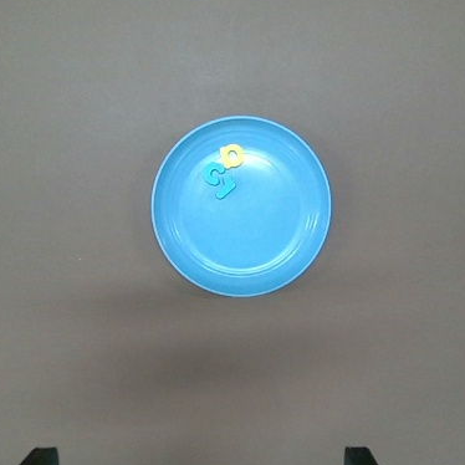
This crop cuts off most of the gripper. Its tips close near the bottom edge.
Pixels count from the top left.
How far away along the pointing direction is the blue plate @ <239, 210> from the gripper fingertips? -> It's 39.5cm.
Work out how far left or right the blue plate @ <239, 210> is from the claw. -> Just about 1.6cm right.
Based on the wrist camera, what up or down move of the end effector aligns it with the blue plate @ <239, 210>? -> I'd say 10.1cm up.
